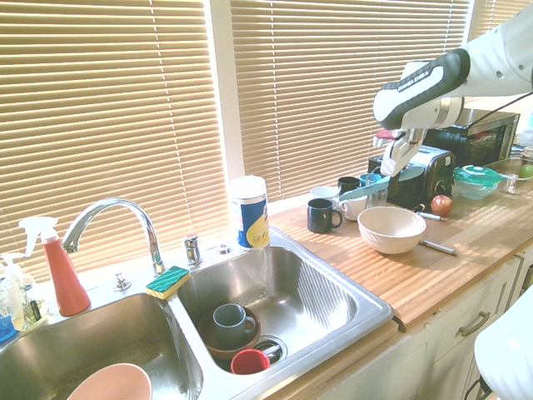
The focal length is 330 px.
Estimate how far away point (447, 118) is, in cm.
67.1
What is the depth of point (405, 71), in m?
0.739
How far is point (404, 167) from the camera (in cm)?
87.3
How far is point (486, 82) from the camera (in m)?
0.480
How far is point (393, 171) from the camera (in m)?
0.784
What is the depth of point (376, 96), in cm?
69.0
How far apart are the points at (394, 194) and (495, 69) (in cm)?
47.0
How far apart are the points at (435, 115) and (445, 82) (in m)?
0.159
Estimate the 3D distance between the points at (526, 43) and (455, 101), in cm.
24.7
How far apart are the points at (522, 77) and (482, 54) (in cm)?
6.3
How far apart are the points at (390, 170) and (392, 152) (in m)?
0.042
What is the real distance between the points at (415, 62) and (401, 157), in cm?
21.4
